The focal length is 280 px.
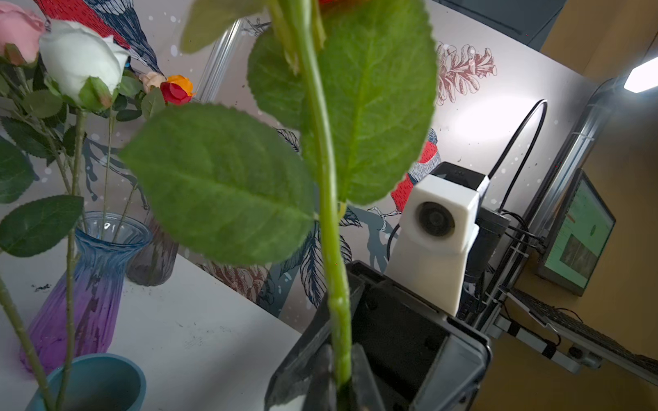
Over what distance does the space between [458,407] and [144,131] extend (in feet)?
0.574

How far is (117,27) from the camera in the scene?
616 millimetres

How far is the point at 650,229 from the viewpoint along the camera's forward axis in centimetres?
71.9

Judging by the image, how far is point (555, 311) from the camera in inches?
25.43

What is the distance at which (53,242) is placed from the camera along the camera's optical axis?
191 millimetres

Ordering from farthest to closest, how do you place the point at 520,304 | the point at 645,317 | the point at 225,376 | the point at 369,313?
1. the point at 645,317
2. the point at 520,304
3. the point at 225,376
4. the point at 369,313

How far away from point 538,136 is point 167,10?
996 mm

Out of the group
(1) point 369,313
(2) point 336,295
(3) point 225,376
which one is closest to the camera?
(2) point 336,295

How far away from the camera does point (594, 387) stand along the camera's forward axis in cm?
75.3

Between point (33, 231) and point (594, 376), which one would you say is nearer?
point (33, 231)

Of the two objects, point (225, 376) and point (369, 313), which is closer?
point (369, 313)

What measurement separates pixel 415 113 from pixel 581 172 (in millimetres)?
691

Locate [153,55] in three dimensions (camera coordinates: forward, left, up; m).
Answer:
(0.714, 0.448, 0.359)

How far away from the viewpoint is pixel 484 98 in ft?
2.354

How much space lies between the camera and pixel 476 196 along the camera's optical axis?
0.463 feet

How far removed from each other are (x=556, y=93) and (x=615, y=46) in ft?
1.103

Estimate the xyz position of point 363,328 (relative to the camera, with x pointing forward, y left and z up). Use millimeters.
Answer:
(184, -23, -75)

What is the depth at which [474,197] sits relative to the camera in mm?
141

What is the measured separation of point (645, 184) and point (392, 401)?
0.990 meters

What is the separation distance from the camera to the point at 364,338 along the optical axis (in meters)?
0.184

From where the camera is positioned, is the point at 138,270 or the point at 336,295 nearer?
the point at 336,295

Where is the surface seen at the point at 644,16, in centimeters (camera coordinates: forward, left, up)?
(75.6, -91.5, 51.2)
